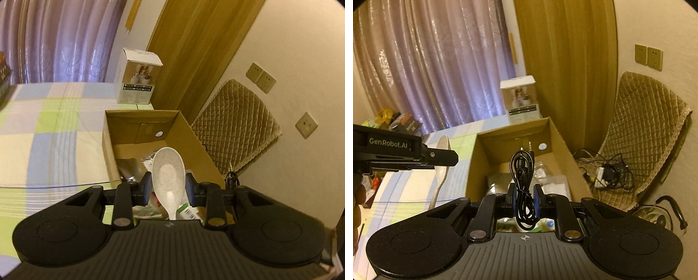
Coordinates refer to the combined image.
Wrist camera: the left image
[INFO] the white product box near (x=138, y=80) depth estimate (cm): 52.8
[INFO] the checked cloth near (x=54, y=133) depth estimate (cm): 38.4
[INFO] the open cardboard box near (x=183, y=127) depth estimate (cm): 44.4
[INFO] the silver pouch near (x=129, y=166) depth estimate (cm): 35.9
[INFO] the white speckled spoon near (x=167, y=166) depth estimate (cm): 16.0
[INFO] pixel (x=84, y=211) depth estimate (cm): 6.2
